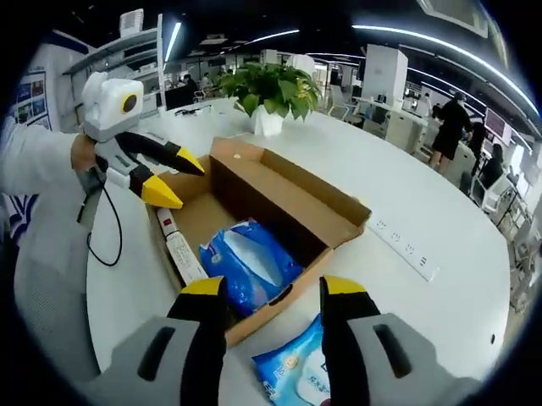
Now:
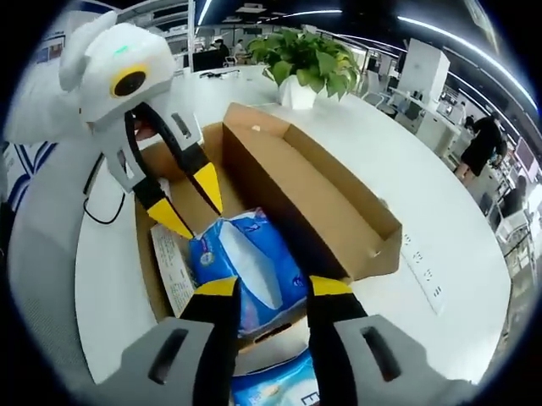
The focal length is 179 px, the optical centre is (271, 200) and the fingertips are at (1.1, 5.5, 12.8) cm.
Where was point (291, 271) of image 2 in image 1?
[285, 258]
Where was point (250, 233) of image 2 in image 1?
[249, 233]
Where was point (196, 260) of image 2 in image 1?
[206, 262]
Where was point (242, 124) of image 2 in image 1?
[226, 154]
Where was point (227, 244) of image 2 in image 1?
[231, 246]
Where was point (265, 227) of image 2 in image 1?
[259, 229]
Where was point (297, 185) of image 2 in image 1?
[280, 195]
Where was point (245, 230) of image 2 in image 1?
[244, 232]
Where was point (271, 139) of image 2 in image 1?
[251, 163]
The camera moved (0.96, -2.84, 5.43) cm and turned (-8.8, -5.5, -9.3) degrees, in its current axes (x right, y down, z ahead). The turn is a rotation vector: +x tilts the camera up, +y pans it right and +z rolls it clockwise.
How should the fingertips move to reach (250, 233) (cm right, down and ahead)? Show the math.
Same point in image 1: (249, 233)
Lens distortion: small
Without the rotation = (249, 233) rotated by (8.8, 5.5, 9.3) degrees = (264, 203)
Disparity in y = 203 - 233 = -30 px
Pixels from centre = 203 - 200 = 3 px
Depth = (focal length * move down - pixels from centre * move ahead) / disparity = (179 * (-2.84) - 3 * 5.43) / (-30) = (-508.36 - 16.29) / (-30) = -524.65 / (-30) = 17.5 cm
Right of the camera ≈ -2.2 cm
Down from the camera ≈ 3.3 cm
From the fingertips = (right, down, depth) - fingertips = (-2.2, 3.3, 17.5) - (1.1, 5.5, 12.8) = (-3.3, -2.2, 4.7) cm
Is that point where the fingertips would close? no
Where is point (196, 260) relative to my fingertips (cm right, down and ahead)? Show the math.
Same point in image 1: (206, 262)
Lens distortion: small
Without the rotation = (206, 262) rotated by (8.8, 5.5, 9.3) degrees = (220, 222)
Disparity in y = 222 - 260 = -38 px
Pixels from centre = 222 - 200 = 22 px
Depth = (focal length * move down - pixels from centre * move ahead) / disparity = (179 * (-2.84) - 22 * 5.43) / (-38) = (-508.36 - 119.46) / (-38) = -627.82 / (-38) = 16.5 cm
Right of the camera ≈ -7.8 cm
Down from the camera ≈ 6.3 cm
From the fingertips = (right, down, depth) - fingertips = (-7.8, 6.3, 16.5) - (1.1, 5.5, 12.8) = (-8.9, 0.8, 3.7) cm
Is that point where the fingertips would close? no
